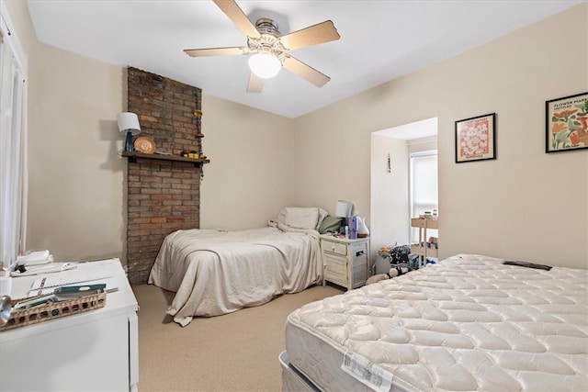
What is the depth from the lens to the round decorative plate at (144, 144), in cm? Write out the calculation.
Edge pixels: (133, 145), (155, 145)
Physical span across the line of sight ≈ 26.8 cm
Span in pixels = 155 - 133 = 22 px
Focal length ≈ 250 px
Depth = focal length × physical span / span in pixels = 250 × 26.8 / 22 = 304.5 cm
